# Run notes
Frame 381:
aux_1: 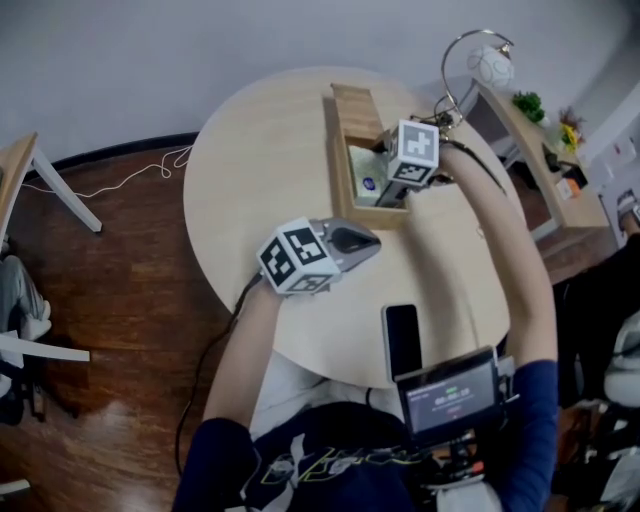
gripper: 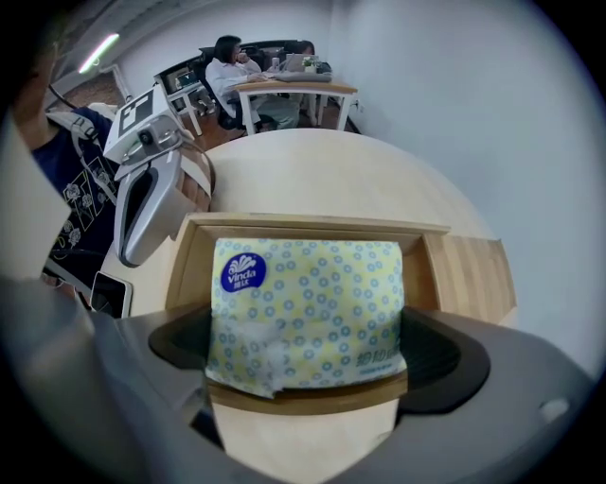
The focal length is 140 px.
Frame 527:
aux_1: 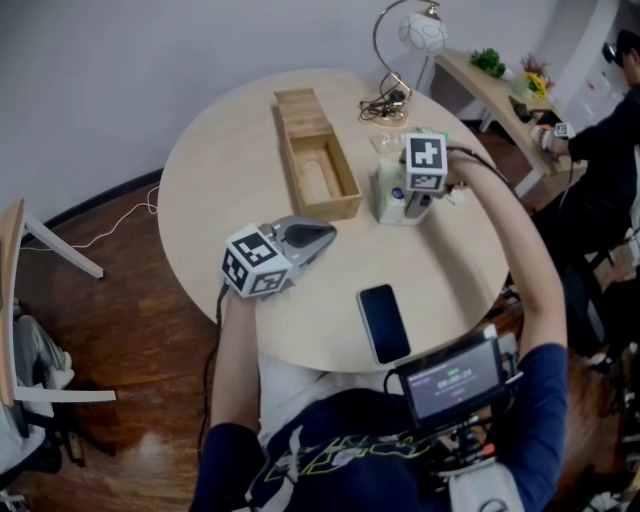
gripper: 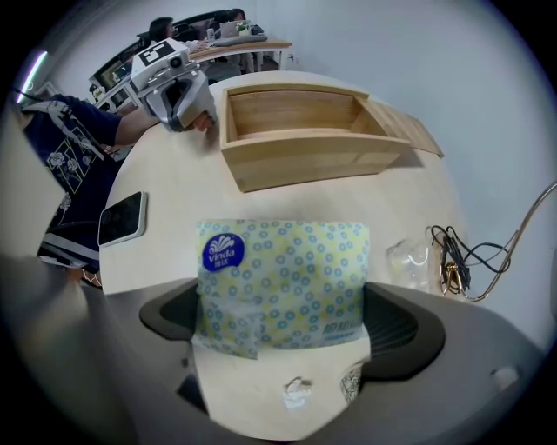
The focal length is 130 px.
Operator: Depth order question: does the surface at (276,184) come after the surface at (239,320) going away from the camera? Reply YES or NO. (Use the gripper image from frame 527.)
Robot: YES
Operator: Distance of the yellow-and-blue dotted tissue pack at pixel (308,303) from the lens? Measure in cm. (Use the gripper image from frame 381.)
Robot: 7.5 cm
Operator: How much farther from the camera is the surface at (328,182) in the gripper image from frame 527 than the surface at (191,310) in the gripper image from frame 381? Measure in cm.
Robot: 12.3 cm
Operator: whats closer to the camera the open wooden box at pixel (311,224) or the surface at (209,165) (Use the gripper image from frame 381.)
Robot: the open wooden box at pixel (311,224)
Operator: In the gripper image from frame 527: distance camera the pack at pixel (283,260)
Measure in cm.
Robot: 8.1 cm
